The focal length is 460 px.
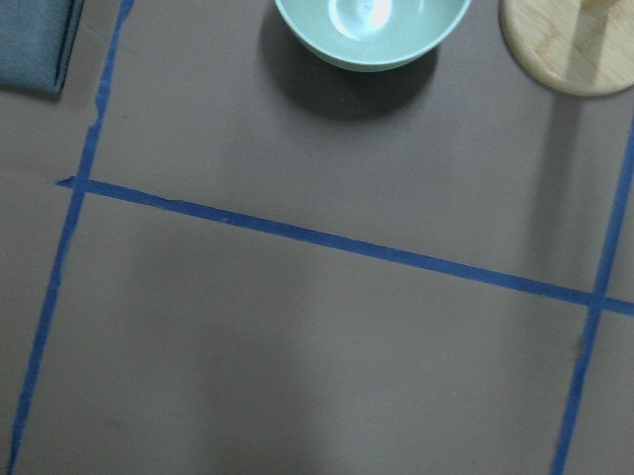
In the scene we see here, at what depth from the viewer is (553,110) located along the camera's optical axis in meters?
0.345

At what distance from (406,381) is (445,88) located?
0.222 metres

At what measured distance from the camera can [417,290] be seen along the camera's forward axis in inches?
13.54

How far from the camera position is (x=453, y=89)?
34.5cm

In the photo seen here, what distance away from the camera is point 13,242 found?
1.130 feet

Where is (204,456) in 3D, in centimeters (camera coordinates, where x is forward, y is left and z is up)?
(34.2, 8.5, -16.5)

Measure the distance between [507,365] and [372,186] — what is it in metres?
0.168

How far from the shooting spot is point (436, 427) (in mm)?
343

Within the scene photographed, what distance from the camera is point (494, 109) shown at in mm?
345

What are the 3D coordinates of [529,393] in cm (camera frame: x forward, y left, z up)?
(34.3, -15.8, -11.8)

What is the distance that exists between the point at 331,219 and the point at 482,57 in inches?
6.58

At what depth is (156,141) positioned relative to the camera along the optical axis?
1.132ft

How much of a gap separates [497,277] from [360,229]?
0.359 feet

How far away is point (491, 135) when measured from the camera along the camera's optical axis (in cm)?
34.5

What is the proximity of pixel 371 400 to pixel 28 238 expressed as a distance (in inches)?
11.24

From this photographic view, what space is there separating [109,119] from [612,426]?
17.48 inches

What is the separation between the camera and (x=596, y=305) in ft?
1.128

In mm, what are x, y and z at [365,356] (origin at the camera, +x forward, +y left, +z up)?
(343, -35, -91)
